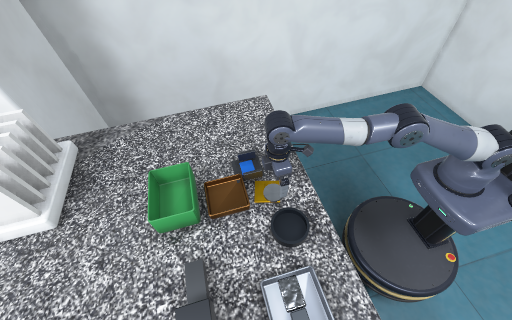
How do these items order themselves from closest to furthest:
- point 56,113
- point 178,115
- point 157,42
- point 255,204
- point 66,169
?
point 255,204 → point 66,169 → point 178,115 → point 56,113 → point 157,42

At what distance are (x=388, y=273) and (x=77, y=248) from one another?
1404mm

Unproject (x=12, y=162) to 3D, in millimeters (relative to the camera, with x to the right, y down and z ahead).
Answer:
(-741, 8, 734)

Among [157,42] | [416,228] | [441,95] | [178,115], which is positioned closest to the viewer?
[178,115]

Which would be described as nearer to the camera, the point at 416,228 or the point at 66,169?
the point at 66,169

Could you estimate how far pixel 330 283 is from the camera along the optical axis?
66.3cm

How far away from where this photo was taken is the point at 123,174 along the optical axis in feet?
3.09

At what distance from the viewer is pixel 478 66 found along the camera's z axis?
2.10m

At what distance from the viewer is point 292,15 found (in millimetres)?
1765

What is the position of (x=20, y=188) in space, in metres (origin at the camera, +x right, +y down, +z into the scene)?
(-0.725, 0.088, 0.742)

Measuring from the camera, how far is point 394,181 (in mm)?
1930

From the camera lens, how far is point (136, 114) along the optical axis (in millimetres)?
2028

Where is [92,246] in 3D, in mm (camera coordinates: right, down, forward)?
(-518, 274, 764)

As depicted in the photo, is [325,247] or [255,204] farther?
[255,204]

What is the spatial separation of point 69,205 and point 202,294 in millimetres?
612

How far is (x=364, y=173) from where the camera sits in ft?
6.54

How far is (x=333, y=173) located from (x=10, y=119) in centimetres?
191.5

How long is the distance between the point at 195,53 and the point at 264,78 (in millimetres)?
614

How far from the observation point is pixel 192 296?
622mm

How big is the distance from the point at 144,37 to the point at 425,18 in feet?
7.52

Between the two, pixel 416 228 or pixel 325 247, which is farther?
pixel 416 228

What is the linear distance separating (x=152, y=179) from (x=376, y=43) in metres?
2.22

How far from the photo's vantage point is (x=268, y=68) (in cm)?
203.6
